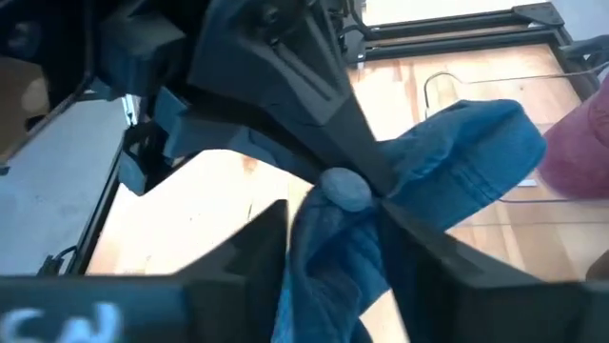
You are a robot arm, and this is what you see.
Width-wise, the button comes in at 0.5 in.
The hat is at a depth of 4.4 in.
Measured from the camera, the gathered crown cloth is 4.0 in away.
